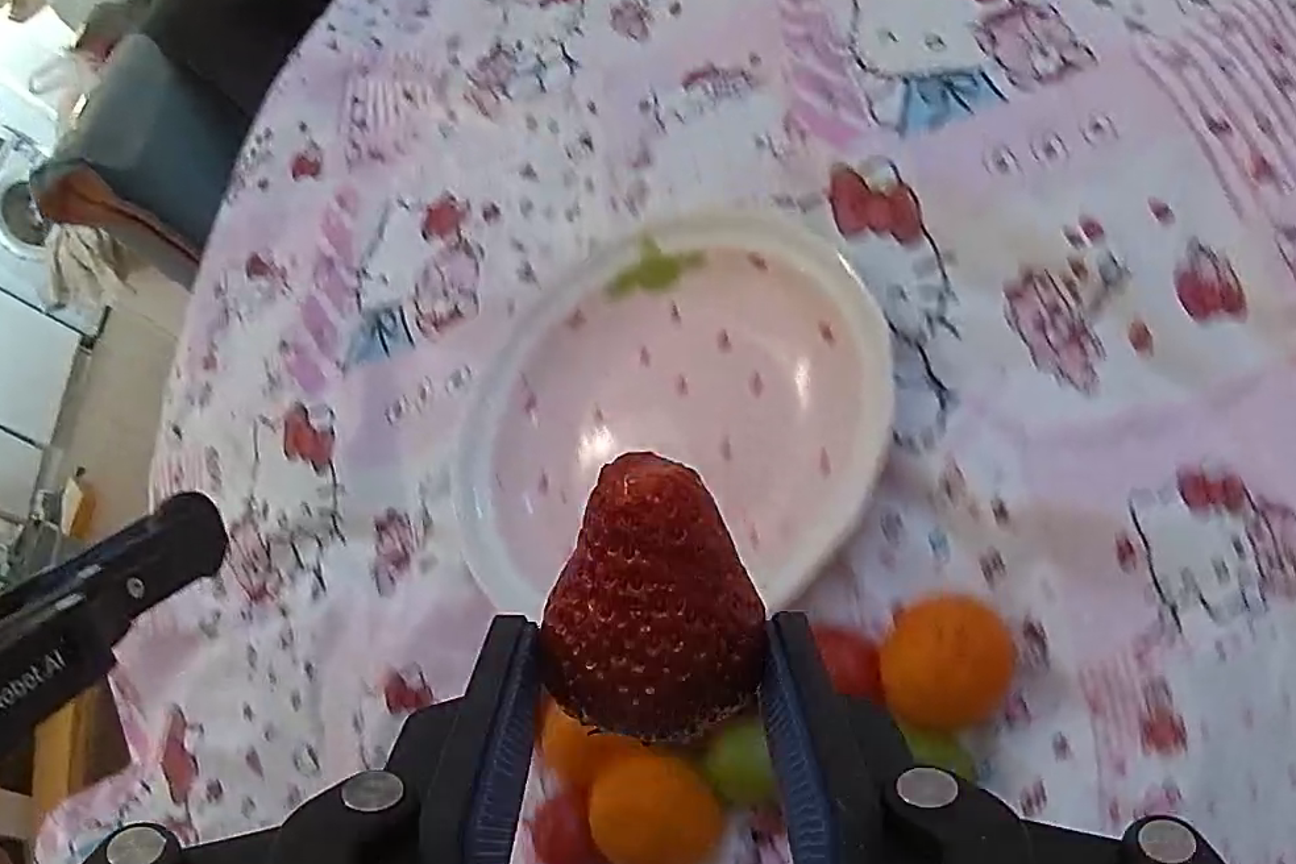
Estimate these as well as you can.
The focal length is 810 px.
- camera-nearest of the pink strawberry-pattern plate @ (722, 344) and the orange @ (948, 659): orange
- gripper opening for the strawberry @ (656, 635) (inches): 1.2
- the strawberry @ (656, 635) range from camera (inches): 4.4
